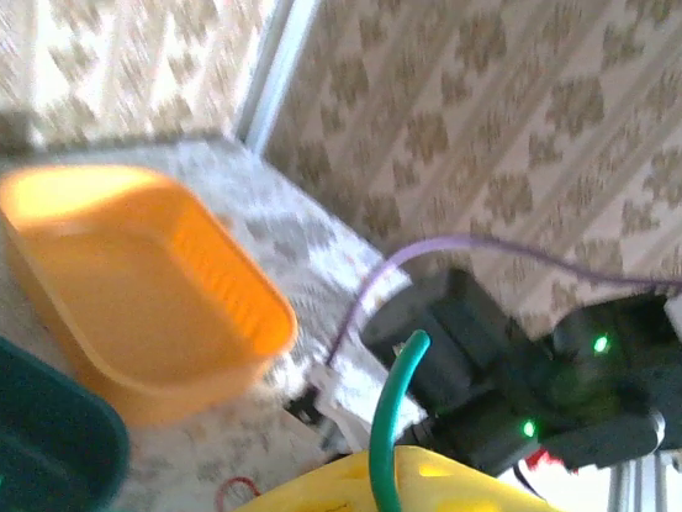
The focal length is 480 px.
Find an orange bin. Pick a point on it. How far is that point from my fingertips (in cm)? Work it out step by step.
Where the fingertips would meet: at (394, 472), depth ~ 9.4 cm
Orange bin: at (165, 320), depth ~ 42.3 cm
Ahead = object depth - fingertip depth = 42.3 - 9.4 = 32.9 cm
Right of the fingertips ~ -19.6 cm
Down from the fingertips ~ -1.4 cm
Total distance = sqrt(ahead**2 + right**2 + down**2) = sqrt(32.9**2 + (-19.6)**2 + (-1.4)**2) = 38.3 cm
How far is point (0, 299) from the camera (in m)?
0.367
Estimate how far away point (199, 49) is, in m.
0.606
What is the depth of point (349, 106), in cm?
69.5
